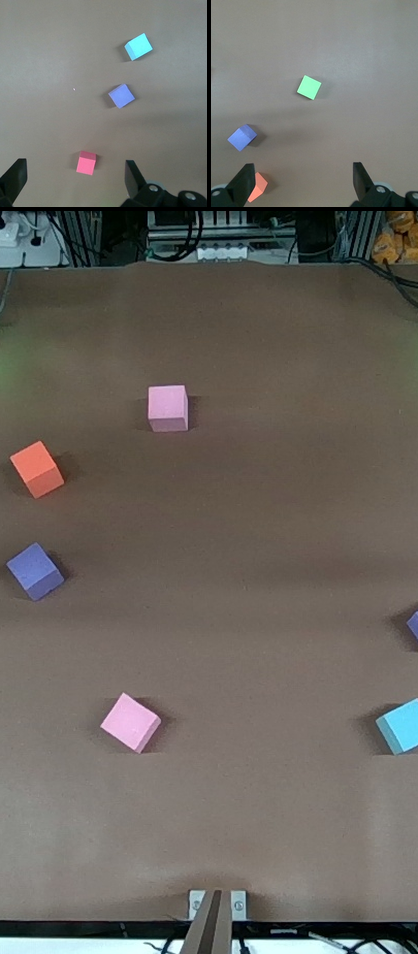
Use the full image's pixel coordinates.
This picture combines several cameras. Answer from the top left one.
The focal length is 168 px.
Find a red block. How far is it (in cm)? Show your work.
Pixel: (86, 162)
Opposite edges: (84, 173), (88, 152)
Span in the image = √((88 - 84)² + (173 - 152)²) = 21 px
Physical span ≈ 7.8 cm
Depth = focal length · physical span / span in the image = 168 · 7.8 / 21 = 62.4 cm
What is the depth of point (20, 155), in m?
0.676
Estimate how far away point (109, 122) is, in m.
0.641
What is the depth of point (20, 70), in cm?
62.5
